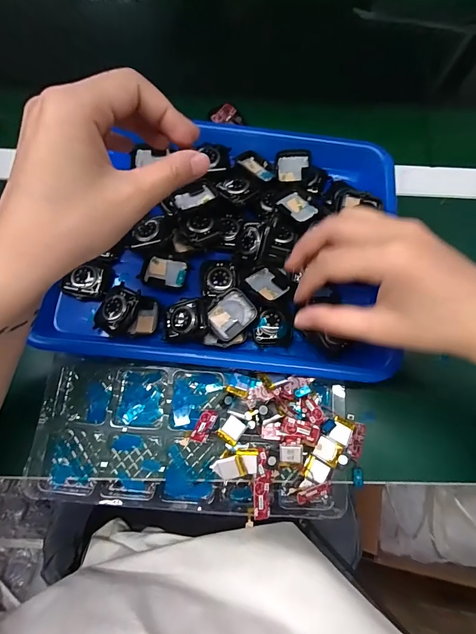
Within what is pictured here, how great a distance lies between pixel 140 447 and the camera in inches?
11.67

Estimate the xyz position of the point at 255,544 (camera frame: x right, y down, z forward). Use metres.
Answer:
(0.016, 0.207, 0.309)

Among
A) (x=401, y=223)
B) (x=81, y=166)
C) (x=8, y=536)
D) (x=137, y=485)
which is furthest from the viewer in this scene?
(x=8, y=536)

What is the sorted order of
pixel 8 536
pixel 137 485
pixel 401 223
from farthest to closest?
pixel 8 536
pixel 137 485
pixel 401 223

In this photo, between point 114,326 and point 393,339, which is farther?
point 114,326

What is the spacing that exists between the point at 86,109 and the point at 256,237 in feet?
0.56

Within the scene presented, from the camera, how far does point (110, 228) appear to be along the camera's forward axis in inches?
6.80

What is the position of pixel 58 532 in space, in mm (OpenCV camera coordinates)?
(-248, 297, 469)

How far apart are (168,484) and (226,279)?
0.606 feet

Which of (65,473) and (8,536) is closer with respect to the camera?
(65,473)

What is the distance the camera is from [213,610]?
24.7 centimetres

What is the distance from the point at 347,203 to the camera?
0.33 meters

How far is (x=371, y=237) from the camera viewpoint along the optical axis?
0.20 meters

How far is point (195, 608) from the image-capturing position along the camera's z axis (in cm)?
24.7

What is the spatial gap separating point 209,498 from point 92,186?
0.25 metres

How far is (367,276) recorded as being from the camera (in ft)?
0.66

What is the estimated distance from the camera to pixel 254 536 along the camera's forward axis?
31.9 cm

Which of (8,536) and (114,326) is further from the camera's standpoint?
(8,536)

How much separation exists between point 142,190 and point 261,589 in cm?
29.8

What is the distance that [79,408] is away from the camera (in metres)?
0.31

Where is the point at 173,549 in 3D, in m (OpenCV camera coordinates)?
(-0.061, 0.221, 0.322)

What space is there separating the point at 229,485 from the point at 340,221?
0.756 ft

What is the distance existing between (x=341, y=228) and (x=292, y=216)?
116 millimetres
